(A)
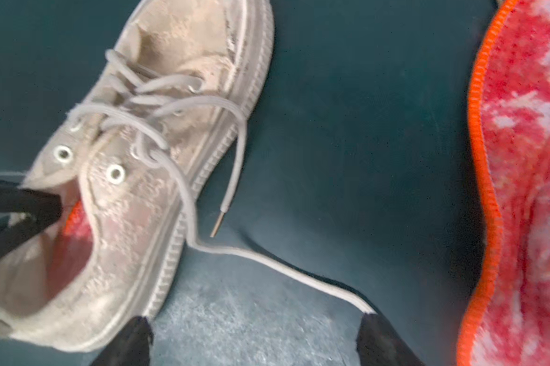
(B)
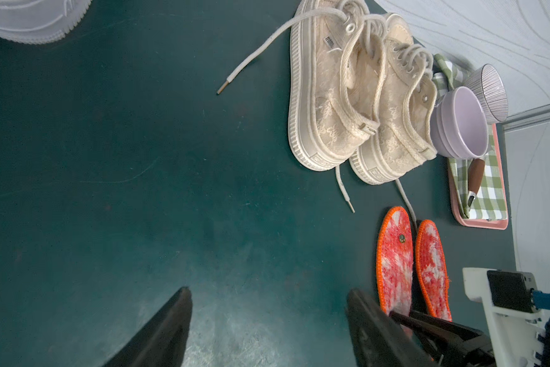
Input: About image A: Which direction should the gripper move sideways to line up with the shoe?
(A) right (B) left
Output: B
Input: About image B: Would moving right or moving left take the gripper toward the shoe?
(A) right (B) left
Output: A
